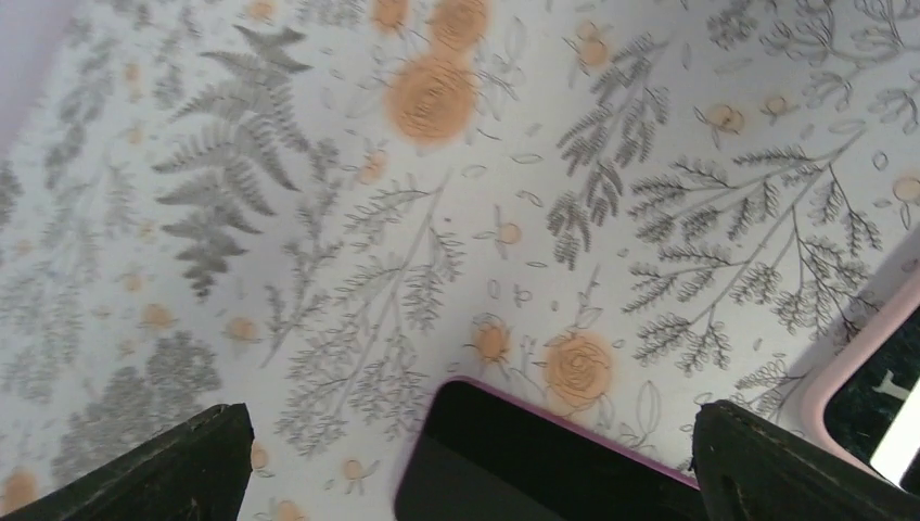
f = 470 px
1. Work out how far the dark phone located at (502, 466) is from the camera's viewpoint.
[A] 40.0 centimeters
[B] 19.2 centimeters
[B]
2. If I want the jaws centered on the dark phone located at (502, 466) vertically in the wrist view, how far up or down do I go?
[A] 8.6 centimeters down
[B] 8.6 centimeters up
[A]
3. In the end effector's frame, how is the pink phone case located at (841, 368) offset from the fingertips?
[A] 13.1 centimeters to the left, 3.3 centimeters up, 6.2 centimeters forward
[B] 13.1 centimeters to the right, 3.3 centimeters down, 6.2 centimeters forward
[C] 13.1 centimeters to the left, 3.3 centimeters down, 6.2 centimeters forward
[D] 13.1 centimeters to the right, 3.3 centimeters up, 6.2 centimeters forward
[B]
